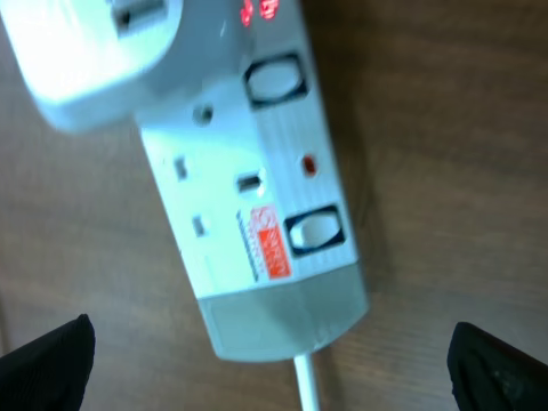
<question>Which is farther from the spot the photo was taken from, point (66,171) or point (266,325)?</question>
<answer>Point (66,171) is deeper.</answer>
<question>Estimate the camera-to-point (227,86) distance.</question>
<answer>Roughly 12.2 cm.</answer>
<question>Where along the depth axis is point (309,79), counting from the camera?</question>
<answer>Somewhere near 12.6 cm.</answer>
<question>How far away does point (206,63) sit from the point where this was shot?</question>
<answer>It's 9.9 cm away.</answer>
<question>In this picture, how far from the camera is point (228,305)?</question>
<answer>Point (228,305) sits about 14.5 cm away.</answer>
